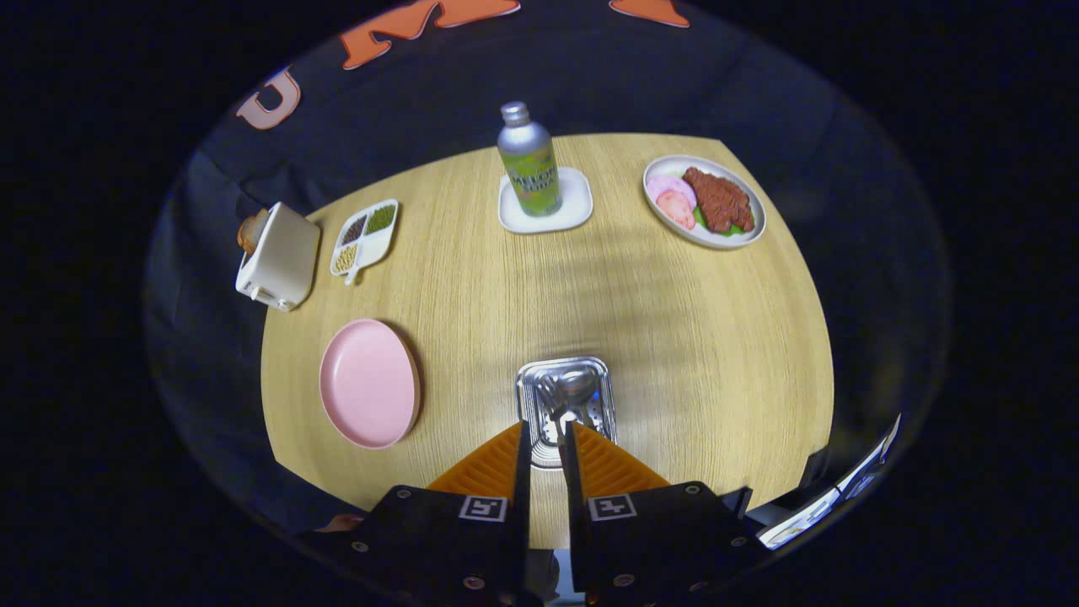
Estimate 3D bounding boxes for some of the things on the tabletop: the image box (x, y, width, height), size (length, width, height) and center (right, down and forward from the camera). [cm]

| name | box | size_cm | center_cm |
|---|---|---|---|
| pink plate | [319, 319, 101, 130] | [21.6, 20.0, 1.8] | [-26.0, 13.4, 32.8] |

